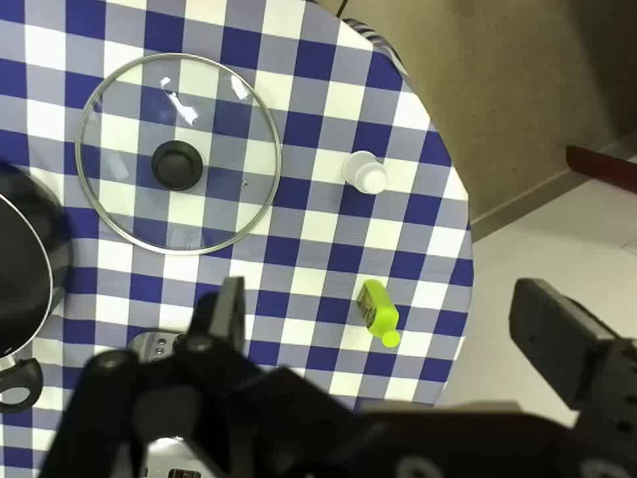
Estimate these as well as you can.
Is it the point at <25, 218> or the point at <337, 433> that's closer to the camera?
[a] the point at <337, 433> [b] the point at <25, 218>
Answer:
[a]
Which object, the point at <527, 444> or the point at <442, 24>, has more distance to the camera?
[a] the point at <442, 24> [b] the point at <527, 444>
Answer:
[a]
Which is nearer to the camera, would you say: the point at <513, 259> or the point at <120, 232>?
[a] the point at <513, 259> [b] the point at <120, 232>
Answer:
[b]
